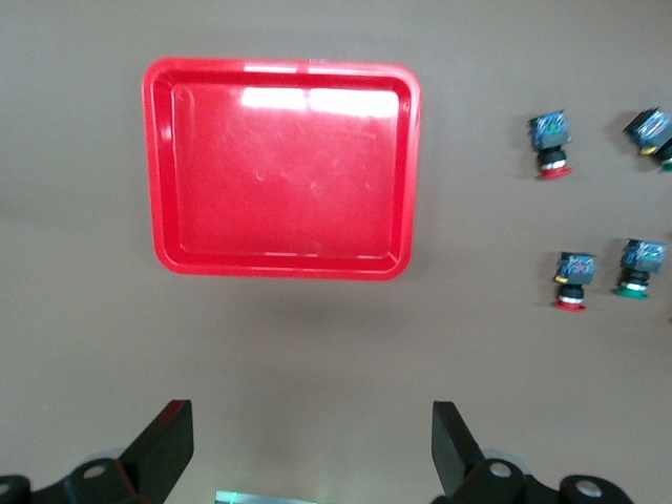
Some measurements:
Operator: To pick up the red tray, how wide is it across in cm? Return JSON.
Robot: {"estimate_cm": 33.1}
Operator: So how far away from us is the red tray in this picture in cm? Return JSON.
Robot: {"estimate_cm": 52.3}
